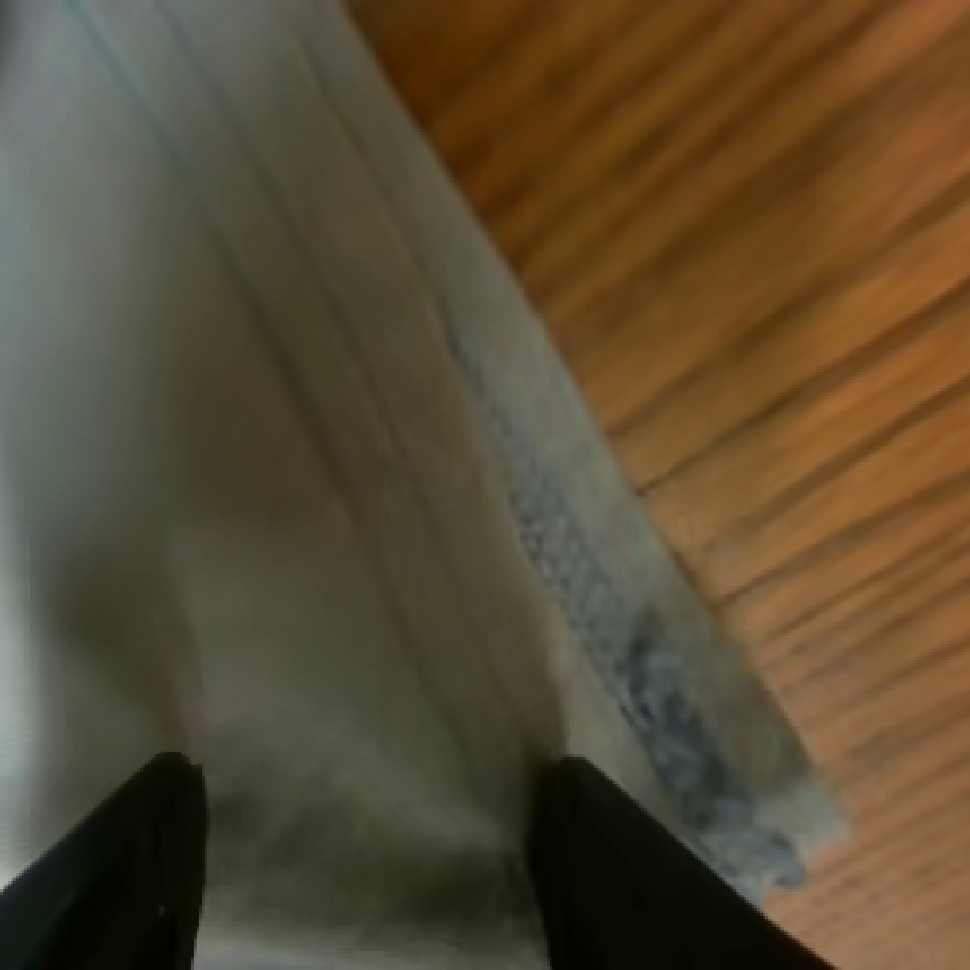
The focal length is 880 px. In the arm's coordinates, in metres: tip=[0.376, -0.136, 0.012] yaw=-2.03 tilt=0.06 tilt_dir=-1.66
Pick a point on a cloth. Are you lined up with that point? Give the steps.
Cloth: pixel (60, 454)
Going straight down, the gripper lands at: (359, 717)
Offset right in the image ≈ -0.033 m
Offset up in the image ≈ 0.034 m
Image right, in the arm's axes = (cos(yaw), sin(yaw)) = (cos(-2.03), sin(-2.03)) = (-0.443, -0.896)
Image up, in the arm's axes = (-sin(yaw), cos(yaw)) = (0.896, -0.443)
Move = offset right * image right + offset up * image up = -0.033 * (-0.443, -0.896) + 0.034 * (0.896, -0.443) = (0.045, 0.015) m
Goal = tip + move = (0.376, -0.136) + (0.045, 0.015) = (0.421, -0.121) m
Distance to move = sqrt(0.045^2 + 0.015^2) = 0.047 m
Lined up (within 0.02 m)? 0.047 >= 0.02, so no
